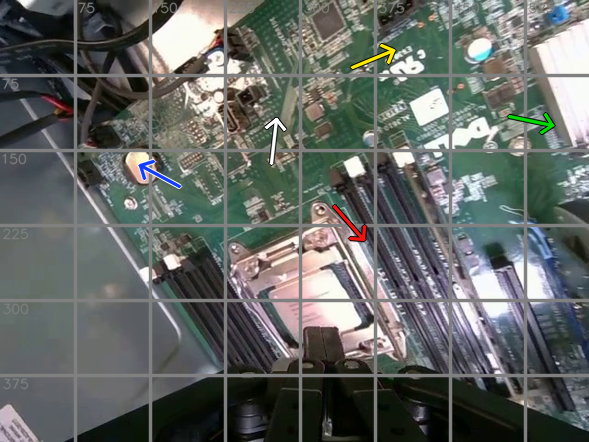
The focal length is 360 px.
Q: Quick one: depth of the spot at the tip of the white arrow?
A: 17.7 centimeters
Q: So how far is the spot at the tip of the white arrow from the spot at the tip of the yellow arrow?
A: 6.1 centimeters
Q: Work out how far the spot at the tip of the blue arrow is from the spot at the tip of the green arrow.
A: 20.0 centimeters
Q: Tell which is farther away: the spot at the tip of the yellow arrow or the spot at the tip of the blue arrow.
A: The spot at the tip of the blue arrow
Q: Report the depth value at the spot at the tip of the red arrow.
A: 18.8 centimeters
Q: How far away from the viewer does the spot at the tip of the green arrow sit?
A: 14.8 centimeters
